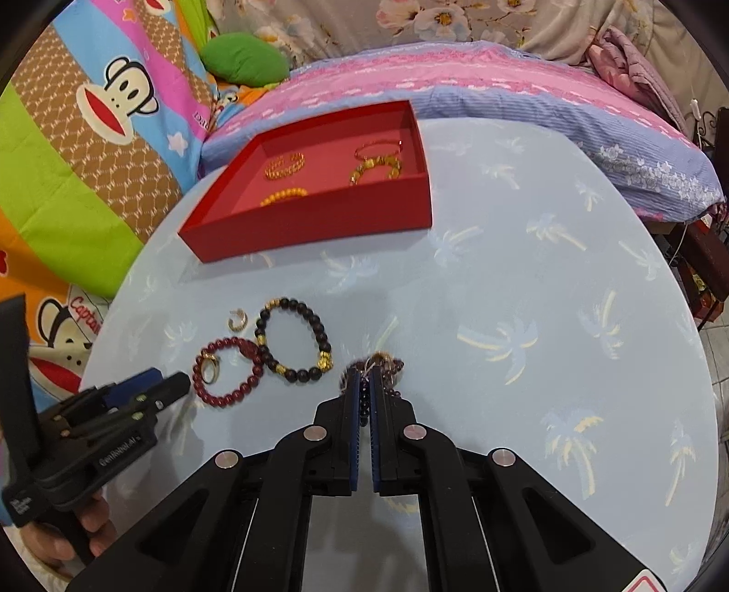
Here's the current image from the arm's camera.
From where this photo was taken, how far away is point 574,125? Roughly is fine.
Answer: Approximately 32 cm.
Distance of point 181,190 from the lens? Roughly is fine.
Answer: Approximately 44 cm.
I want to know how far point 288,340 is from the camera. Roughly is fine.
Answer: Approximately 19 cm.
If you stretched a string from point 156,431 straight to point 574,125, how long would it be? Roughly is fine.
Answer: Approximately 69 cm.
